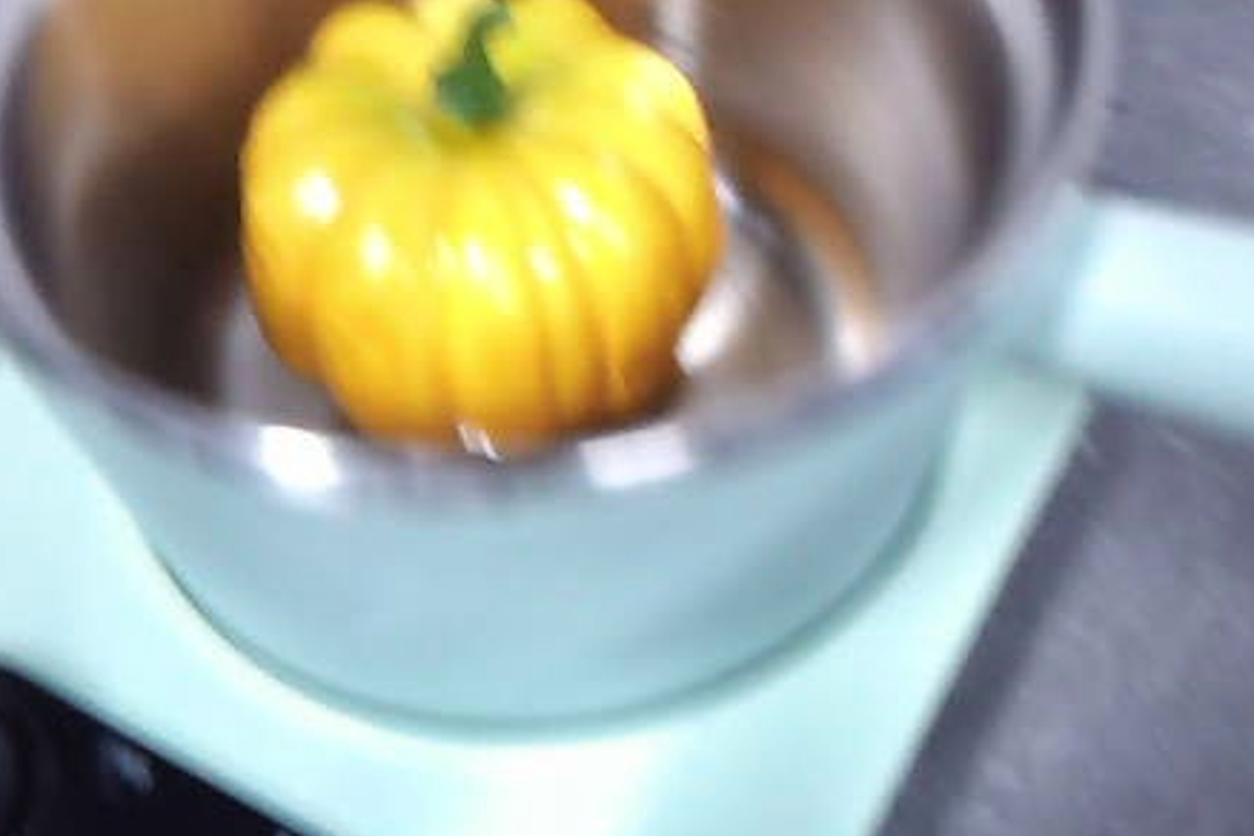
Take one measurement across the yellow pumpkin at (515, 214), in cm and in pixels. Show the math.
True size ≈ 7.8 cm
Edge pixels: (241, 214), (720, 214)
Size in the image = 720 − 241 = 479 px
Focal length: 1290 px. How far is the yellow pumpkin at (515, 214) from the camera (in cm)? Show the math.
Distance = focal length × true size / size in the image = 1290 × 7.8 / 479 = 21.0 cm
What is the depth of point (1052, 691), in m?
0.277
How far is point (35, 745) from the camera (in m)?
0.209
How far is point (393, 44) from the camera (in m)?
0.212
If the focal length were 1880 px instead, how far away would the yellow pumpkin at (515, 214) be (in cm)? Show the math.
Distance = focal length × true size / size in the image = 1880 × 7.8 / 479 = 30.6 cm
